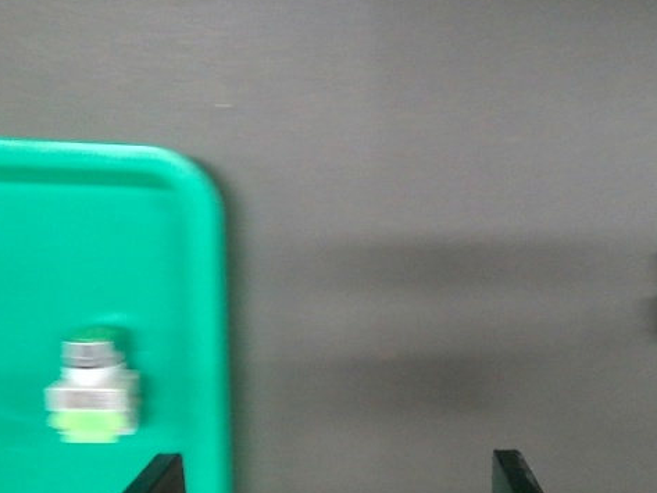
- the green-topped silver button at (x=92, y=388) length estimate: 6.7 cm
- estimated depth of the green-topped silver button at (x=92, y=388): 30.1 cm
